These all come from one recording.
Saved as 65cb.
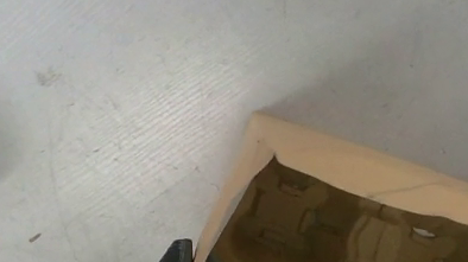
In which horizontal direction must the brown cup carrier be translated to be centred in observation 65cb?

left

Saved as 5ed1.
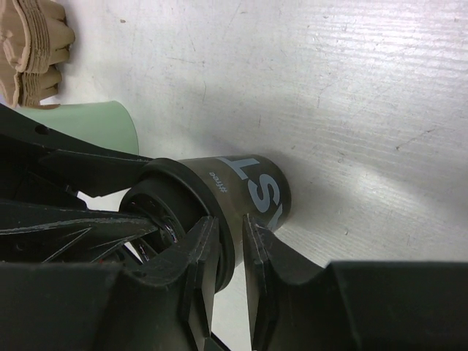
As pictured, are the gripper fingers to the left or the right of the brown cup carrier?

right

